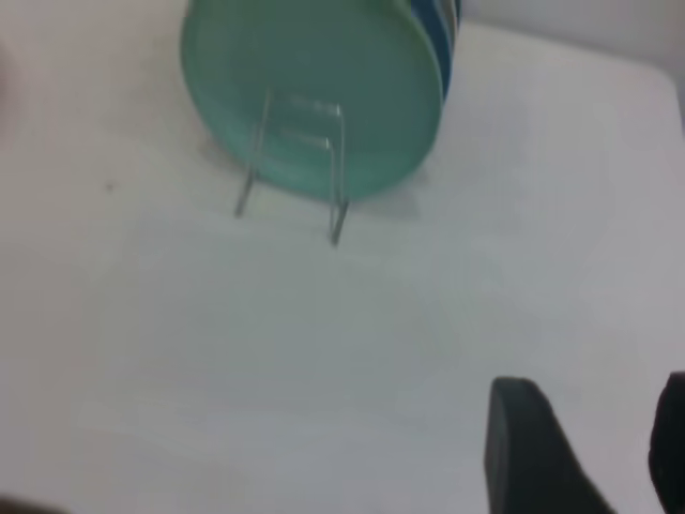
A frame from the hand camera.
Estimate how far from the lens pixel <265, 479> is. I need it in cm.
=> 42.2 cm.
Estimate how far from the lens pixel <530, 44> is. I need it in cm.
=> 71.8 cm.
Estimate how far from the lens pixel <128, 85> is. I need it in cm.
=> 60.2 cm.
